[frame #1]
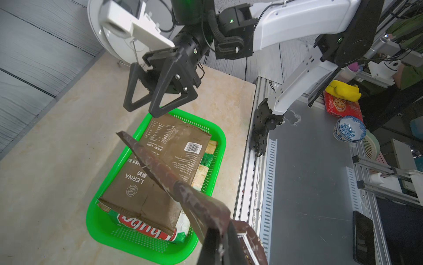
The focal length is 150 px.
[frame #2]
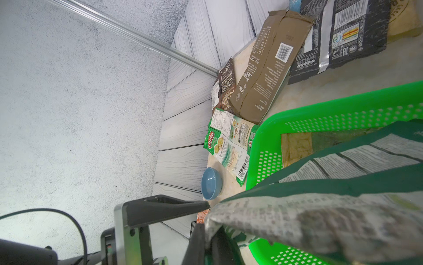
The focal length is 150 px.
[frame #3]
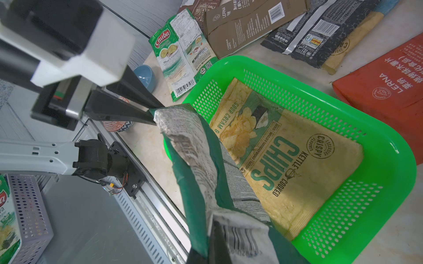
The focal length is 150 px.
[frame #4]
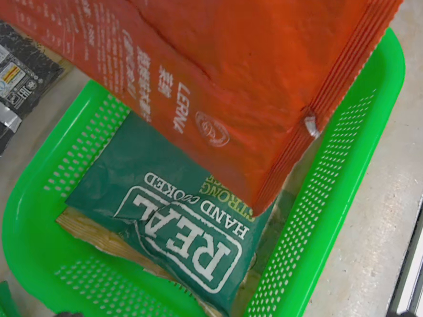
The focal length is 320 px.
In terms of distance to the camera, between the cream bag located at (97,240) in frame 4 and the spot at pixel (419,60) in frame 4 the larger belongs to the spot at pixel (419,60) in frame 4.
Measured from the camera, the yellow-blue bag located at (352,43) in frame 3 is 31 cm away.
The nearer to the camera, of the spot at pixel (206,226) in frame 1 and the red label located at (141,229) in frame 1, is the spot at pixel (206,226) in frame 1.
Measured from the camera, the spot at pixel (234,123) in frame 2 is 50 cm away.
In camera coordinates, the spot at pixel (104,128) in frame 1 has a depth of 52 cm.
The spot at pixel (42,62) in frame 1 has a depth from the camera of 49 cm.
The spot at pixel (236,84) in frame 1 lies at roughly 73 cm from the camera.
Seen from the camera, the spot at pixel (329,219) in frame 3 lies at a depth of 25 cm.
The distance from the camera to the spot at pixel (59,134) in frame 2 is 49 cm.
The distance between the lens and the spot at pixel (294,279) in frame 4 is 27 cm.
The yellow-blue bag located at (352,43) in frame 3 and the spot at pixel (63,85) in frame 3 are 48 cm apart.
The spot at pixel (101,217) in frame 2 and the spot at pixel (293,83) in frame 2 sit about 73 cm from each other.
